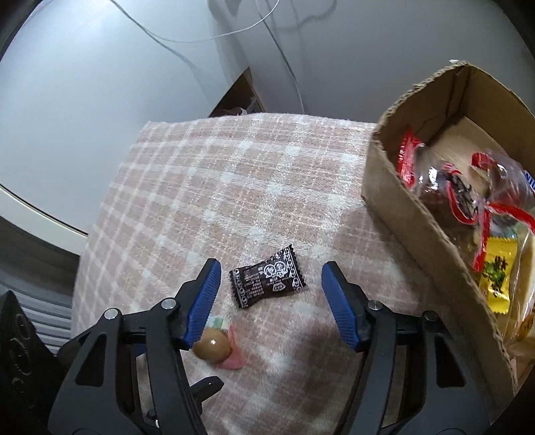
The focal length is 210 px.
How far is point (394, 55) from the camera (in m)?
0.32
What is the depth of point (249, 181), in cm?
17.0
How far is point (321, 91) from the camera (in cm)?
53.3
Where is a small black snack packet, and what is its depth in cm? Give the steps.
Pixel: (277, 275)
Edge pixels: (260, 262), (272, 296)
Apparent size = √((272 - 260)² + (296 - 262)²) = 36 px
True size ≈ 2.3 cm
Depth = focal length · true size / apparent size = 210 · 2.3 / 36 = 13.4 cm
